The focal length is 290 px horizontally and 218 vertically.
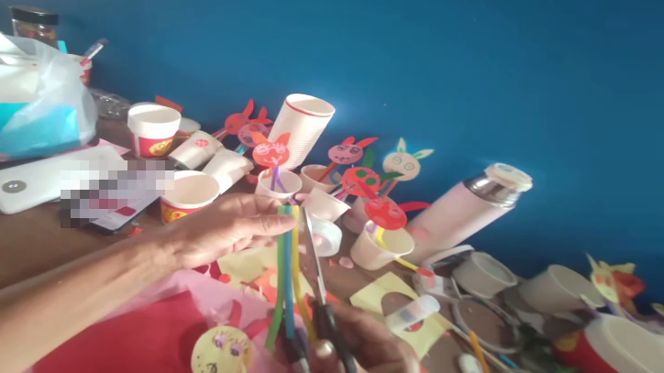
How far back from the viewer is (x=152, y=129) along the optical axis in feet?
1.31

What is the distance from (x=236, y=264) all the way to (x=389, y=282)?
0.22 metres

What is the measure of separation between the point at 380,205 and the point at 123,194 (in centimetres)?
33.4

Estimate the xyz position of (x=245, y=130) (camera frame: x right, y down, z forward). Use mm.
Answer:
(-144, -124, 452)

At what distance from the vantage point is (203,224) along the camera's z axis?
0.22m

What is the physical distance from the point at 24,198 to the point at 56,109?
0.16m

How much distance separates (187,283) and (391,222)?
25.7cm

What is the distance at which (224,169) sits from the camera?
0.42 m

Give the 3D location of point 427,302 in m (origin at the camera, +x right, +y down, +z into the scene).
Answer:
(0.096, 0.156, 0.368)

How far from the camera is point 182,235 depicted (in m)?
0.22

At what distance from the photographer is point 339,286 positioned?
0.43m

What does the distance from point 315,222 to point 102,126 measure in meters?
0.49

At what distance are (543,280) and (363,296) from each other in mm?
297

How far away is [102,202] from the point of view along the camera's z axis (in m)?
0.34

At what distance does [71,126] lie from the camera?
1.170 feet

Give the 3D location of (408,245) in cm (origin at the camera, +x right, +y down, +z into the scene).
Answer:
(10.1, 10.1, 45.0)

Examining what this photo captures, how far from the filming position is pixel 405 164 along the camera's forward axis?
17.68 inches

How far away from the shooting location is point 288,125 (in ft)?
1.28
